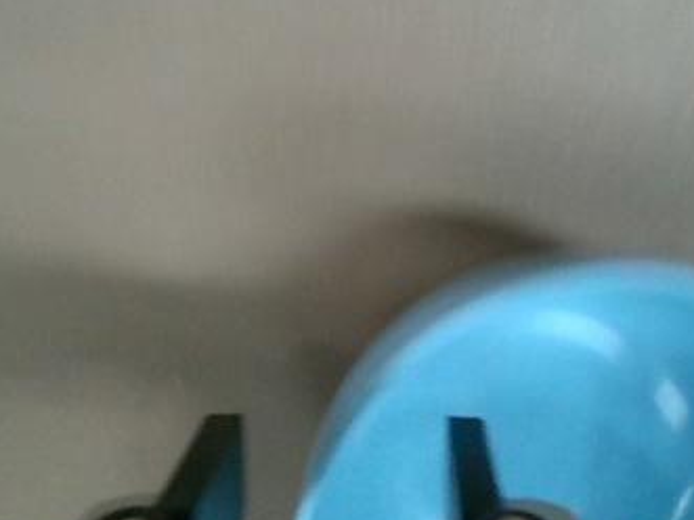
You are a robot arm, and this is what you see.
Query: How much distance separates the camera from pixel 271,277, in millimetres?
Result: 208
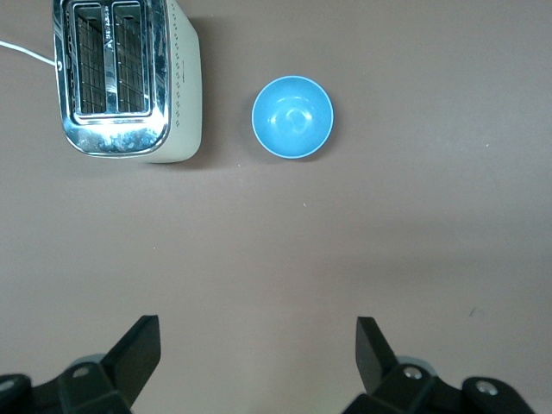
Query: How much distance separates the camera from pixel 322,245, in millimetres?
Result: 623
